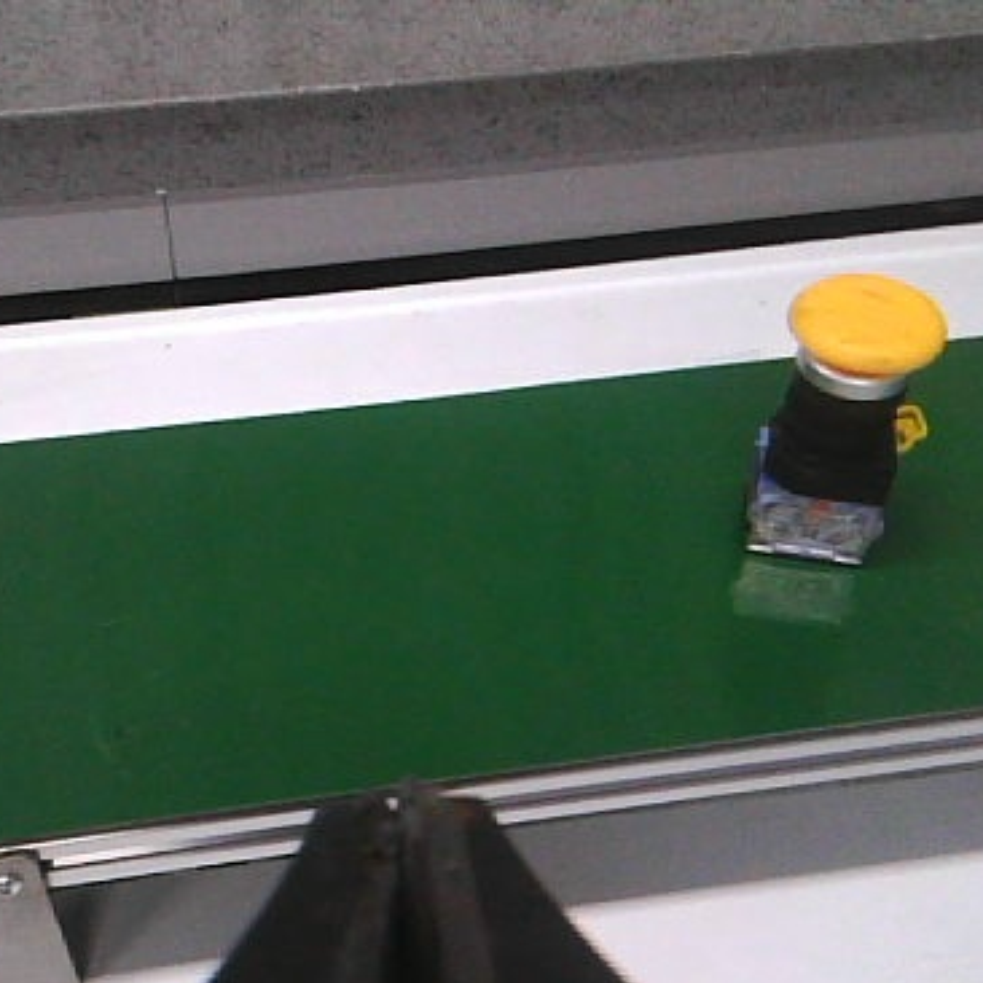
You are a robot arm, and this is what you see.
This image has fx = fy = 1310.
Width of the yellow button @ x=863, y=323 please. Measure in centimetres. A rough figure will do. about 4 centimetres
